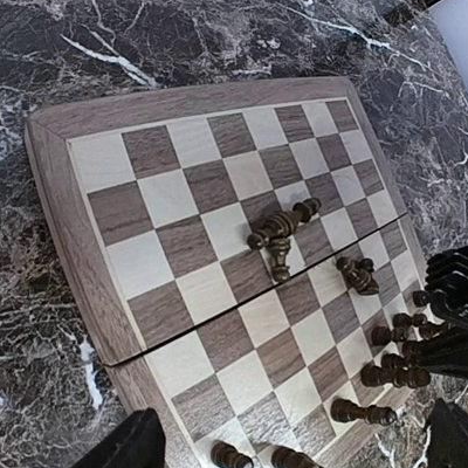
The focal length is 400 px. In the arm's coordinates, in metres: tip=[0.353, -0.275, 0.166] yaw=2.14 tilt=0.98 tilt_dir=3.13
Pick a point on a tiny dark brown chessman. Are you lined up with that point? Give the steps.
Tiny dark brown chessman: at (225, 456)
Where the gripper would land, going straight down: (140, 390)
Error right in the picture ≈ 0.045 m
Error up in the picture ≈ -0.037 m
Picture right, in the arm's axes = (cos(yaw), sin(yaw)) = (cos(2.14), sin(2.14)) = (-0.539, 0.842)
Picture up, in the arm's axes = (-sin(yaw), cos(yaw)) = (-0.842, -0.539)
Move = error right * picture right + error up * picture up = 0.045 * (-0.539, 0.842) + (-0.037) * (-0.842, -0.539) = (0.007, 0.058) m
New position = tip + move = (0.353, -0.275) + (0.007, 0.058) = (0.360, -0.217) m
Distance to move = sqrt(0.007^2 + 0.058^2) = 0.058 m
Lined up (within 0.02 m)? 0.058 >= 0.02, so no
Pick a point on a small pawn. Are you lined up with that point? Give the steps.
Small pawn: at (382, 336)
Where the gripper would land, going straight down: (140, 390)
Error right in the picture ≈ 0.181 m
Error up in the picture ≈ 0.035 m
Picture right, in the arm's axes = (cos(yaw), sin(yaw)) = (cos(2.14), sin(2.14)) = (-0.539, 0.842)
Picture up, in the arm's axes = (-sin(yaw), cos(yaw)) = (-0.842, -0.539)
Move = error right * picture right + error up * picture up = 0.181 * (-0.539, 0.842) + 0.035 * (-0.842, -0.539) = (-0.127, 0.134) m
New position = tip + move = (0.353, -0.275) + (-0.127, 0.134) = (0.226, -0.141) m
Distance to move = sqrt((-0.127)^2 + 0.134^2) = 0.185 m
Lined up (within 0.02 m)? 0.185 >= 0.02, so no
